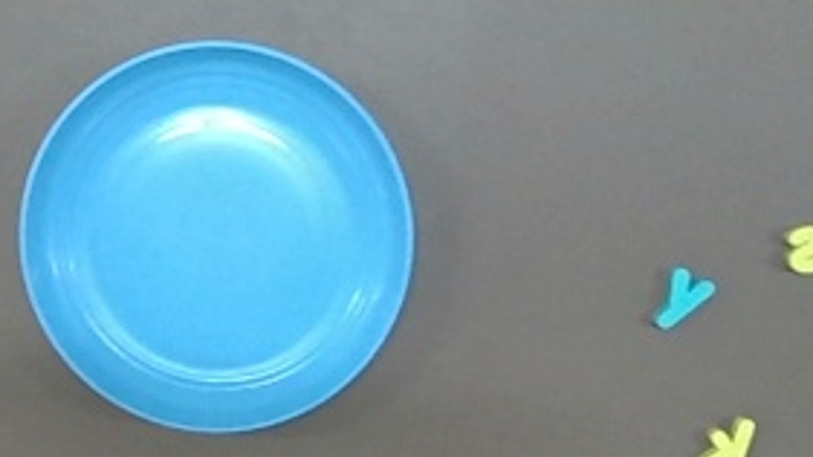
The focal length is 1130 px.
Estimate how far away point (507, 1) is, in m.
0.56
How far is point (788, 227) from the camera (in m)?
0.58
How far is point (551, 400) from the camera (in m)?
0.60
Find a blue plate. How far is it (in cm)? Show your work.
Position in the image: (221, 235)
Edge pixels: (18, 238), (415, 238)
Span in pixels = 415 - 18 = 397 px
Physical span ≈ 19.9 cm
Distance = focal length * physical span / span in pixels = 1130 * 19.9 / 397 = 56.6 cm
